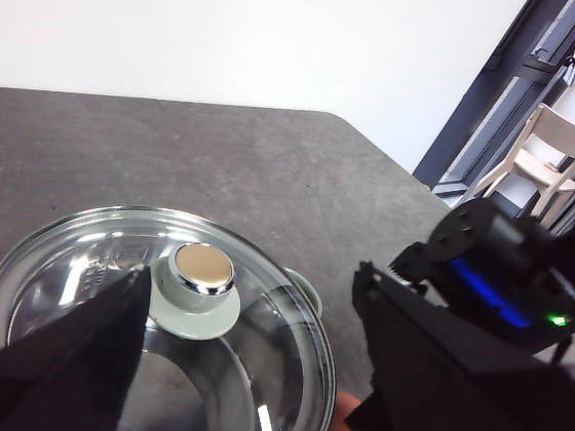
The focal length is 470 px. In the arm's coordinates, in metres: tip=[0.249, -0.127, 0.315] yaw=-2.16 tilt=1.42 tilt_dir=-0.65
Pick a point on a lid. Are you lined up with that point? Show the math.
Lid: at (73, 267)
Spot straight below the gripper: below the image
Offset right in the image ≈ -0.076 m
Offset up in the image ≈ 0.177 m
Image right, in the arm's axes = (cos(yaw), sin(yaw)) = (cos(-2.16), sin(-2.16)) = (-0.556, -0.831)
Image up, in the arm's axes = (-sin(yaw), cos(yaw)) = (0.831, -0.556)
Move = offset right × image right + offset up × image up = -0.076 × (-0.556, -0.831) + 0.177 × (0.831, -0.556) = (0.189, -0.035) m
Target = tip + move = (0.249, -0.127) + (0.189, -0.035) = (0.438, -0.162) m
Distance to move = √(0.189² + (-0.035)²) = 0.192 m
Lined up (within 0.02 m)? 0.192 ≥ 0.02, so no
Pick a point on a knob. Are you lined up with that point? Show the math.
Knob: at (202, 269)
Spot straight below the gripper: below the image
Offset right in the image ≈ 0.008 m
Offset up in the image ≈ 0.129 m
Image right, in the arm's axes = (cos(yaw), sin(yaw)) = (cos(-2.16), sin(-2.16)) = (-0.556, -0.831)
Image up, in the arm's axes = (-sin(yaw), cos(yaw)) = (0.831, -0.556)
Move = offset right × image right + offset up × image up = 0.008 × (-0.556, -0.831) + 0.129 × (0.831, -0.556) = (0.103, -0.078) m
Target = tip + move = (0.249, -0.127) + (0.103, -0.078) = (0.352, -0.205) m
Distance to move = √(0.103² + (-0.078)²) = 0.129 m
Lined up (within 0.02 m)? 0.129 ≥ 0.02, so no
